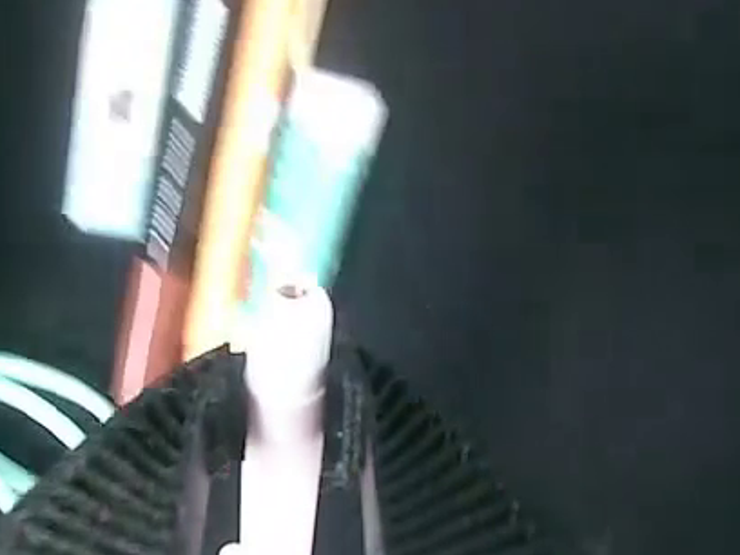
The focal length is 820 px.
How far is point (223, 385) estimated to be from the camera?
0.12m

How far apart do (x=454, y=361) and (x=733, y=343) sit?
2.87 inches

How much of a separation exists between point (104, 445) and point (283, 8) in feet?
0.39

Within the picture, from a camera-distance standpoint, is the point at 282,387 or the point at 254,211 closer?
the point at 282,387

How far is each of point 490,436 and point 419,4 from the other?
114 millimetres

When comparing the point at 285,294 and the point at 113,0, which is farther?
the point at 113,0

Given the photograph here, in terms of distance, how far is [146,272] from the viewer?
0.21m

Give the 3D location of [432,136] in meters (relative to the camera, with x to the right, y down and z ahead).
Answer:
(0.015, -0.035, 0.202)

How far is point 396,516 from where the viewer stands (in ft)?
0.31

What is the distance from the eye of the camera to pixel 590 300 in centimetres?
21.6

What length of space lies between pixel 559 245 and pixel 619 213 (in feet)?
0.06

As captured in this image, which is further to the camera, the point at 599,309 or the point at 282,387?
the point at 599,309

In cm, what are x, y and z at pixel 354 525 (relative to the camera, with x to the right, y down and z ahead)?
(-0.4, 6.9, 23.0)

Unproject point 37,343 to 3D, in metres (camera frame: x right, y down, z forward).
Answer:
(-0.087, 0.017, 0.212)

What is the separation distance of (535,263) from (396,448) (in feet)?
0.38

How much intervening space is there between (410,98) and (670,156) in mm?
66

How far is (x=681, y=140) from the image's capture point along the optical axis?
0.21m

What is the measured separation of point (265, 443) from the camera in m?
0.13

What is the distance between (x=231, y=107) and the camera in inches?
7.55

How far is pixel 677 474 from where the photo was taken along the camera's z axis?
230 millimetres

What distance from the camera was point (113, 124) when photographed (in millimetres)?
196
